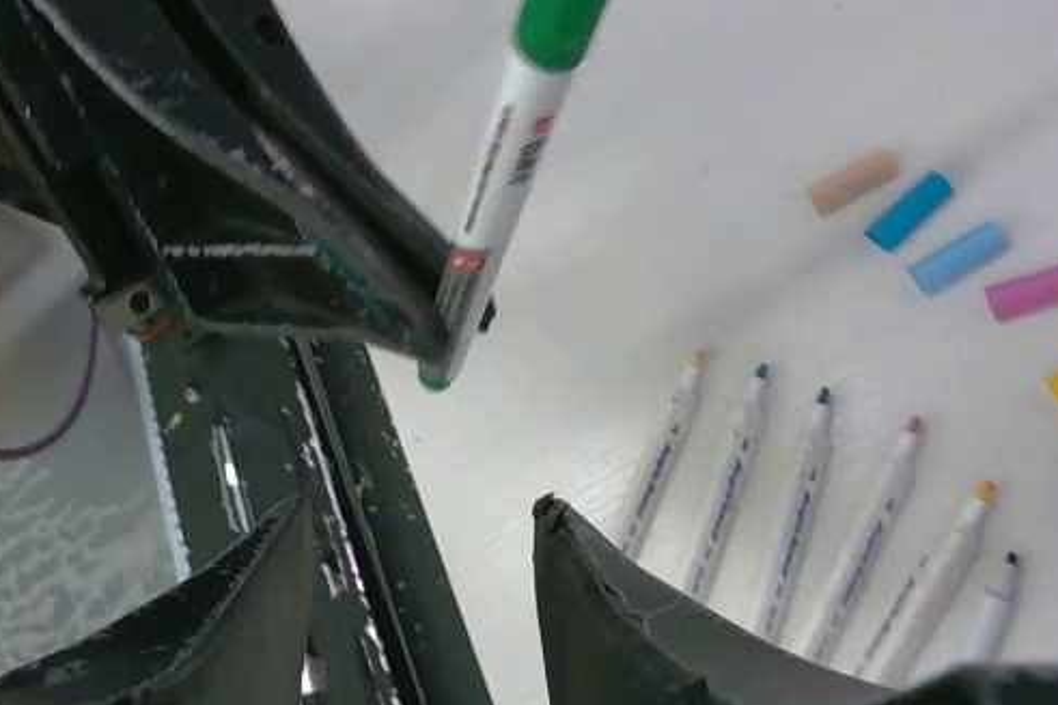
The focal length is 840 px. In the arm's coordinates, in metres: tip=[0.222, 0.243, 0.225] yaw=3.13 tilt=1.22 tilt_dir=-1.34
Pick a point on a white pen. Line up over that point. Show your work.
White pen: at (656, 471)
Where the gripper would land: (741, 576)
Error right in the picture ≈ -0.029 m
Error up in the picture ≈ 0.044 m
Picture right, in the arm's axes = (cos(yaw), sin(yaw)) = (cos(3.13), sin(3.13)) = (-1.000, 0.012)
Picture up, in the arm's axes = (-sin(yaw), cos(yaw)) = (-0.012, -1.000)
Move = error right * picture right + error up * picture up = -0.029 * (-1.000, 0.012) + 0.044 * (-0.012, -1.000) = (0.028, -0.044) m
Target = tip + move = (0.222, 0.243) + (0.028, -0.044) = (0.250, 0.199) m
Distance to move = sqrt(0.028^2 + (-0.044)^2) = 0.052 m
Already lined up (within 0.02 m)? 0.052 >= 0.02, so no
